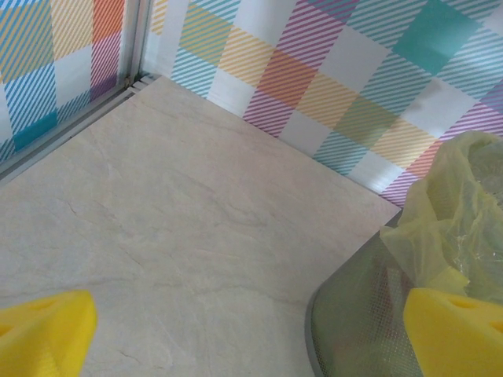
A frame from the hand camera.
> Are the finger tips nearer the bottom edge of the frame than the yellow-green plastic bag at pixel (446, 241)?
yes
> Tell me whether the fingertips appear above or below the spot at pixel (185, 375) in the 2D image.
above
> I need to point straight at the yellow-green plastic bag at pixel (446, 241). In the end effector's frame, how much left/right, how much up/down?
13.5 cm to the right; 5.1 cm down
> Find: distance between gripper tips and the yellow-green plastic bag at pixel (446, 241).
17.8 cm
